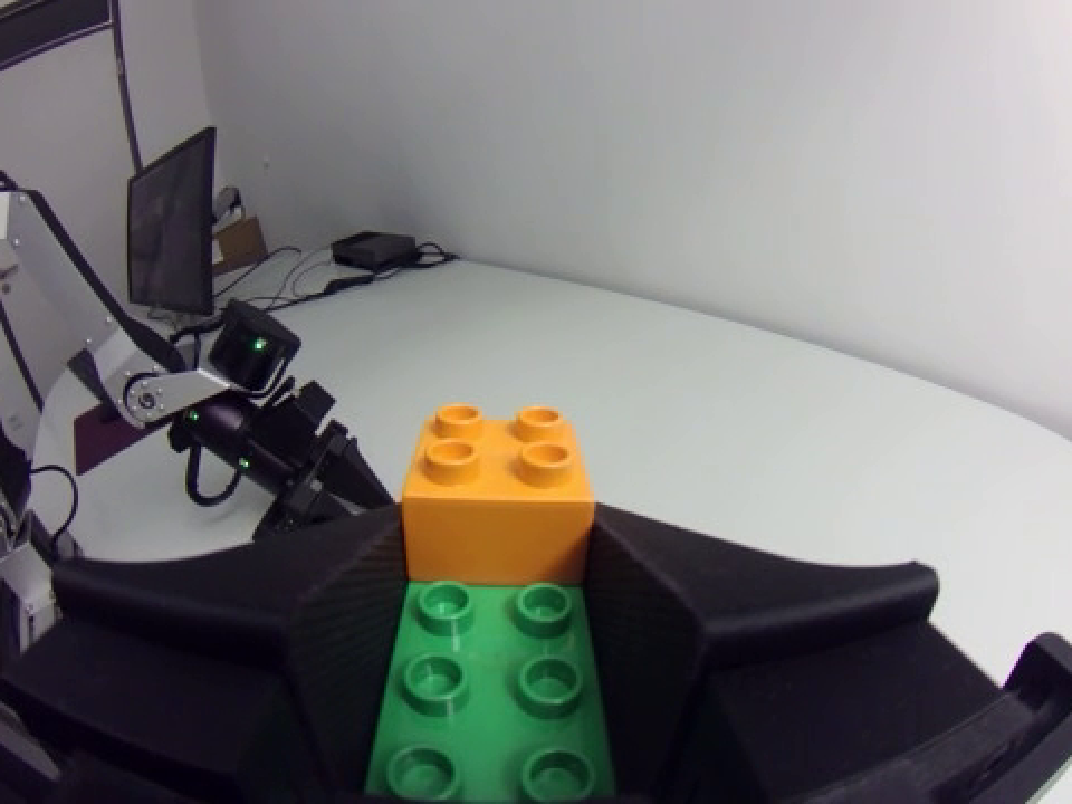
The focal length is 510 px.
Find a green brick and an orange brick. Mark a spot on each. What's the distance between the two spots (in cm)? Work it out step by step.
Green brick: pixel (490, 713), depth ≈ 7.0 cm
Orange brick: pixel (501, 505), depth ≈ 8.6 cm
Gap in the image plane ≈ 3.3 cm
Depth gap = 8.6 - 7.0 = 1.6 cm
Straight-line distance = √(gap in the image plane² + depth gap²) = √(3.3² + 1.6²) = 3.7 cm
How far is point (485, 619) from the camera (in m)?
0.09
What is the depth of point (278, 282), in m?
1.21
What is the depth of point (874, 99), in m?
0.42
